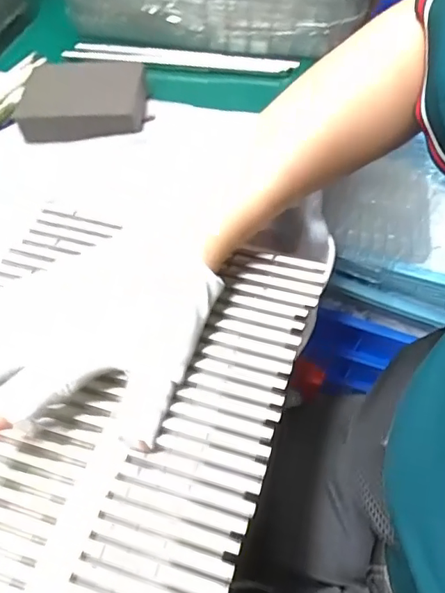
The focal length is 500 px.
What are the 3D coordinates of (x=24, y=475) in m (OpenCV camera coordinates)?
(-0.105, 0.095, 0.265)

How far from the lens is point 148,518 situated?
0.251 metres

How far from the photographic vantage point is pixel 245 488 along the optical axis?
258mm

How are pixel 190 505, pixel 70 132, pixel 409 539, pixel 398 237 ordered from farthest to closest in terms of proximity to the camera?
pixel 398 237 → pixel 70 132 → pixel 190 505 → pixel 409 539

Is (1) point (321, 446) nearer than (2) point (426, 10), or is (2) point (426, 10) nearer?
(2) point (426, 10)

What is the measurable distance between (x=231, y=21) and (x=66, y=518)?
42.1cm

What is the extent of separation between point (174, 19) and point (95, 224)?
225mm

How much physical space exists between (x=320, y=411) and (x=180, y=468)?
23.0cm

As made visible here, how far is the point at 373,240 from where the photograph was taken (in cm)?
68.0

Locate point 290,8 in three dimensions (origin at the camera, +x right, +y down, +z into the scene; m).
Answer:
(0.058, -0.246, 0.434)

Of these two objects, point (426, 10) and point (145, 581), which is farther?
point (426, 10)

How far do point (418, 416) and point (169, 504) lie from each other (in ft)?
0.429

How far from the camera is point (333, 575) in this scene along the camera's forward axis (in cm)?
43.9

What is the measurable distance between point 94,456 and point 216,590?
92 millimetres

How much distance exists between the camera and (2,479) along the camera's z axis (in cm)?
26.4

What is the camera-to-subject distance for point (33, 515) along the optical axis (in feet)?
0.833

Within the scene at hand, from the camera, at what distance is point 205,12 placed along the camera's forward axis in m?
0.450

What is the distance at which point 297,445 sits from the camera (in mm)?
454

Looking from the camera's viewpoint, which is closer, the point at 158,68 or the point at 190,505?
the point at 190,505

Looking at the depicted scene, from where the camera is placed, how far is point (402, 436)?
23.6 centimetres

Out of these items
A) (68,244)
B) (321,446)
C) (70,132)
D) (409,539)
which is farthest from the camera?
(321,446)

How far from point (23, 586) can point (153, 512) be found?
6.8 centimetres

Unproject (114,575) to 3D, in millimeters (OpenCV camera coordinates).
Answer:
(-52, 134, 239)
